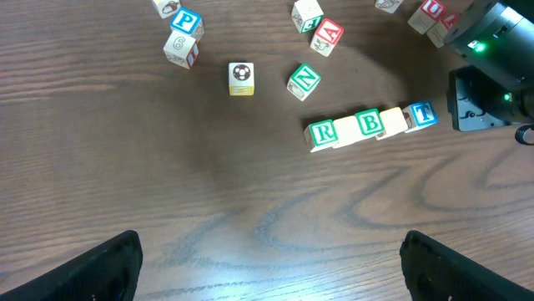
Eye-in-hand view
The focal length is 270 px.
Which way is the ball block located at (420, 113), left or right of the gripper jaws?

right

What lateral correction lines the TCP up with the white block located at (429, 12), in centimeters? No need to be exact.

22 cm to the right

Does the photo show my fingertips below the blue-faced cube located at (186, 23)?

yes

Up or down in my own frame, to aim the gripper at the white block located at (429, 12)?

up

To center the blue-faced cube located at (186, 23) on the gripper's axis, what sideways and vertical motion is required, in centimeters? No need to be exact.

10 cm to the left; 7 cm up

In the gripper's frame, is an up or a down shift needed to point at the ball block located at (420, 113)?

down

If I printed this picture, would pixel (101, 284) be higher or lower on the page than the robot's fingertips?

lower

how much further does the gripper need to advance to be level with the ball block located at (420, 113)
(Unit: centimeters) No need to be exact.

25 cm

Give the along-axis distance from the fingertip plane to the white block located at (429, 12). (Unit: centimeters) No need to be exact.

34 cm

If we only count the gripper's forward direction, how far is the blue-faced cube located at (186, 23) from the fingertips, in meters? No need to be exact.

0.29 m

